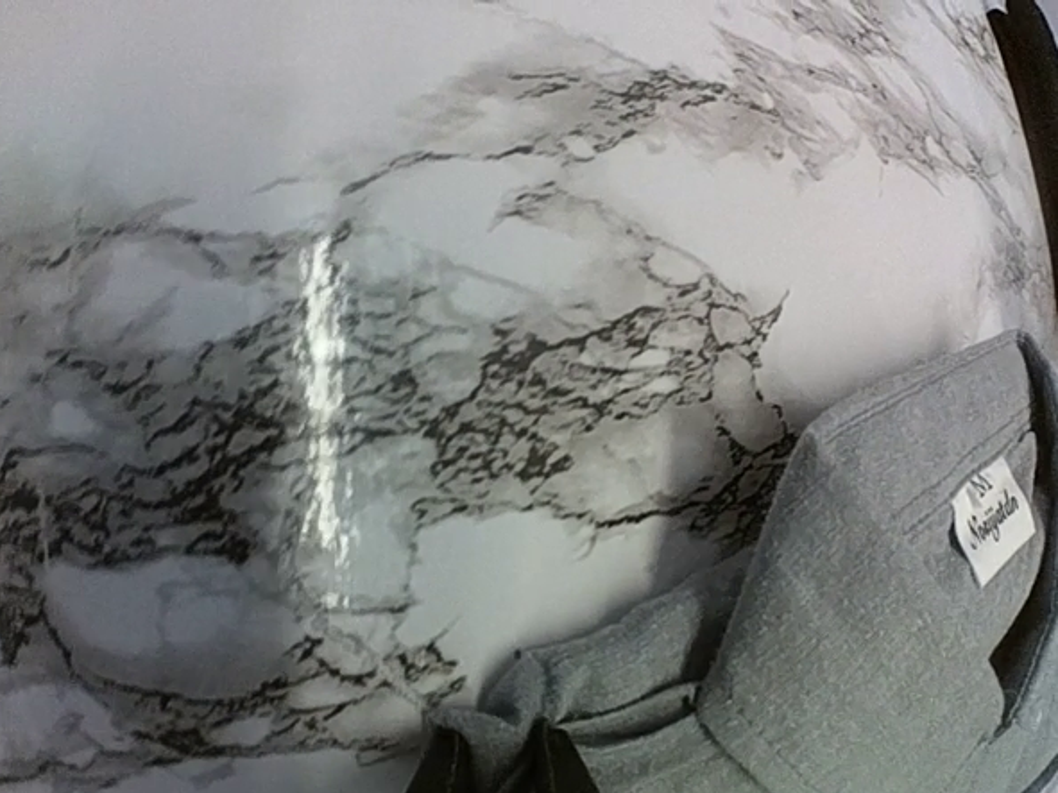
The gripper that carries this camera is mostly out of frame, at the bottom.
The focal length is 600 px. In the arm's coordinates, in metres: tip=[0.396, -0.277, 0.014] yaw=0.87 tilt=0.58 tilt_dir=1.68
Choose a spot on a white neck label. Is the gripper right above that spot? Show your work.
White neck label: at (994, 516)
Going straight down, the gripper lands at: (502, 755)
Offset right in the picture: about 0.122 m
Offset up in the picture: about 0.032 m
Picture right, in the arm's axes = (cos(yaw), sin(yaw)) = (cos(0.87), sin(0.87)) = (0.645, 0.764)
Picture up, in the arm's axes = (-sin(yaw), cos(yaw)) = (-0.764, 0.645)
Move = offset right * picture right + offset up * picture up = 0.122 * (0.645, 0.764) + 0.032 * (-0.764, 0.645) = (0.054, 0.114) m
New position = tip + move = (0.396, -0.277) + (0.054, 0.114) = (0.450, -0.163) m
Length of the move = sqrt(0.054^2 + 0.114^2) = 0.126 m
Lined up (within 0.02 m)? 0.126 >= 0.02, so no
